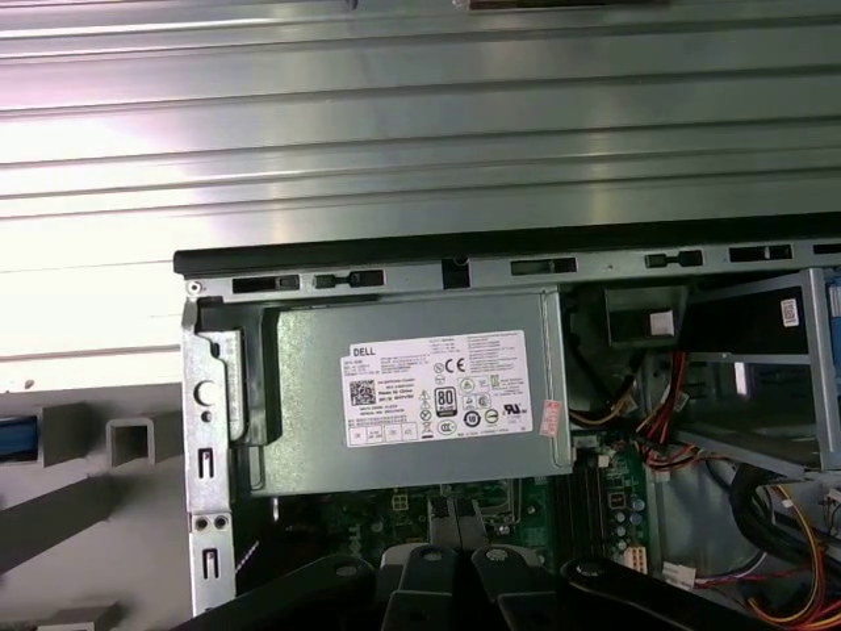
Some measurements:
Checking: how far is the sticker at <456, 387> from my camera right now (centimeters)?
21.6 centimeters.
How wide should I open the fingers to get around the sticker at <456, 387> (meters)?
Around 0.042 meters across.
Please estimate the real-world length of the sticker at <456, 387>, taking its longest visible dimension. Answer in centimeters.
Roughly 7.7 centimeters at its longest.
